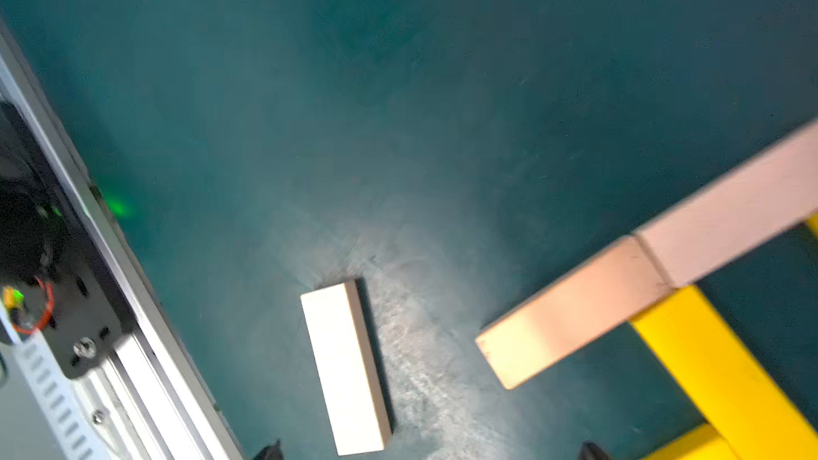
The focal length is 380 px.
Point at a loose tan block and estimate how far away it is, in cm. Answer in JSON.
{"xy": [347, 366], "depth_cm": 21.8}
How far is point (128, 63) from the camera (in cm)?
25.8
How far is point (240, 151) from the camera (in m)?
0.239
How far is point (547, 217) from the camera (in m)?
0.195
